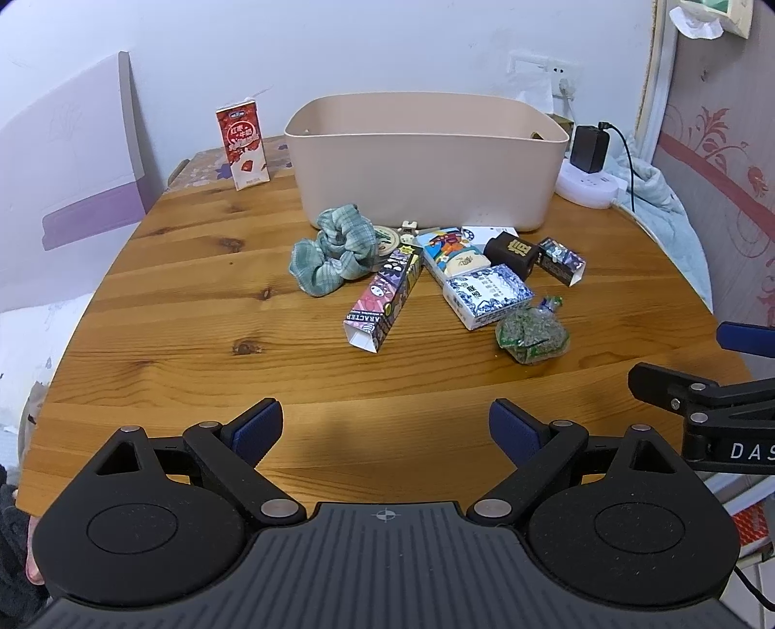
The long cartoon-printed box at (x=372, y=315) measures 3.3 cm across.
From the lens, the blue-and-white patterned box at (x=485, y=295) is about 28.5 cm away.
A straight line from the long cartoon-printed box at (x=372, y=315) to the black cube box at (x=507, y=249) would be 14.1 cm long.
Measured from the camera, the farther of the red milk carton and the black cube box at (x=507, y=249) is the red milk carton.
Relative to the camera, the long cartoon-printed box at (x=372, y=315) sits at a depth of 27.2 cm.
